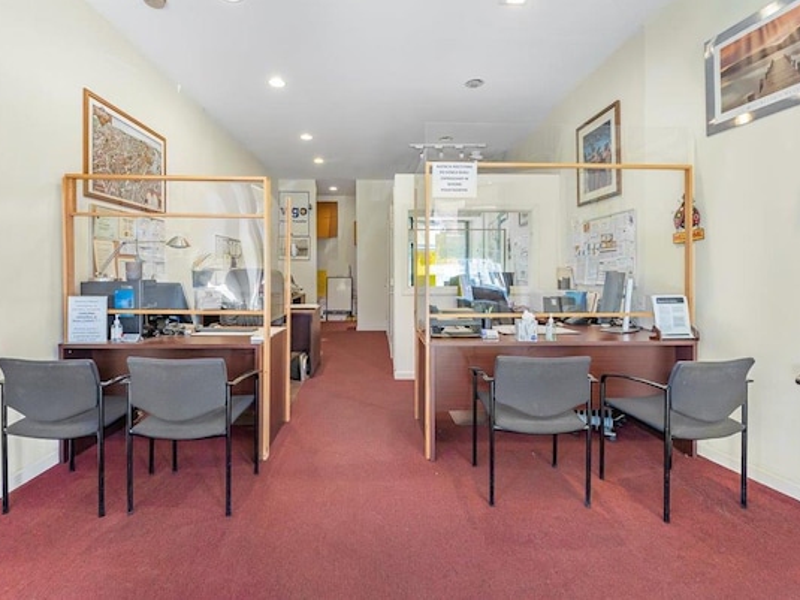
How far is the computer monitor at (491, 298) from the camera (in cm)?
330.3
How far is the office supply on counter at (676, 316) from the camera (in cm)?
264.8
